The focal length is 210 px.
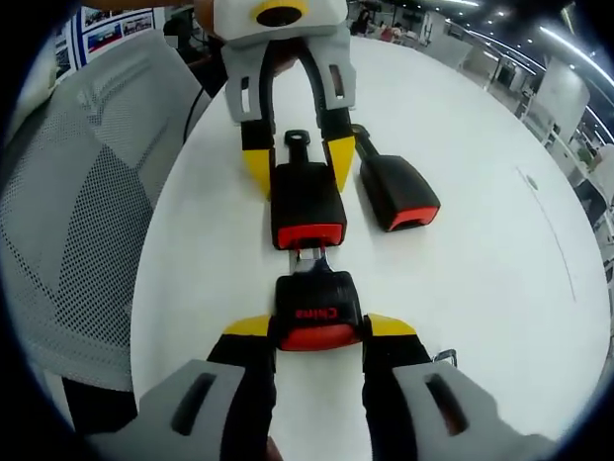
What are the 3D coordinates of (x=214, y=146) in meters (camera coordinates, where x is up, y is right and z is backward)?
(0.103, -0.116, -0.229)

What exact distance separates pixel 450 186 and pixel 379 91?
0.828 ft

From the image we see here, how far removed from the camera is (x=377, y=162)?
0.171 meters

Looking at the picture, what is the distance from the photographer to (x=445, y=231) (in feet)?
0.563

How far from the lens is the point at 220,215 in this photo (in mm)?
174

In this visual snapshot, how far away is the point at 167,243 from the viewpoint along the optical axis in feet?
0.513

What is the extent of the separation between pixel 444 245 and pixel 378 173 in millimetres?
91

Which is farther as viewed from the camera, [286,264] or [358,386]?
[286,264]

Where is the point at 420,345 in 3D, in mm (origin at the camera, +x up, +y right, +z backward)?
(-50, 49, -71)

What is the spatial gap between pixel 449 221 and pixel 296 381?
0.649 ft

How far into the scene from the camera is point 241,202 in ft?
0.597

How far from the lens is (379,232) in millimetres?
168

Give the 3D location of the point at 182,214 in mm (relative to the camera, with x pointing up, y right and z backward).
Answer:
(15, -118, -174)

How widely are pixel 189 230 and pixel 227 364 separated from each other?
13.5 cm

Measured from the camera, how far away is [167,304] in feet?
0.421

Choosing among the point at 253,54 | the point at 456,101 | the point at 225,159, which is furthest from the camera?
the point at 456,101

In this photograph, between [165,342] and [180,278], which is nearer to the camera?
[165,342]

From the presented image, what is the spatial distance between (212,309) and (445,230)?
21.2 centimetres

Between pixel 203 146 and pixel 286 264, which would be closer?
pixel 286 264

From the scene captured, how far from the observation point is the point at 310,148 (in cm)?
22.0

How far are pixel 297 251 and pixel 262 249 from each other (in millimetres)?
28

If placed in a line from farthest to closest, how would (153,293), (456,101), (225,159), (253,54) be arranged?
(456,101), (225,159), (153,293), (253,54)

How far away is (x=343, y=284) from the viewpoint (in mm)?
122
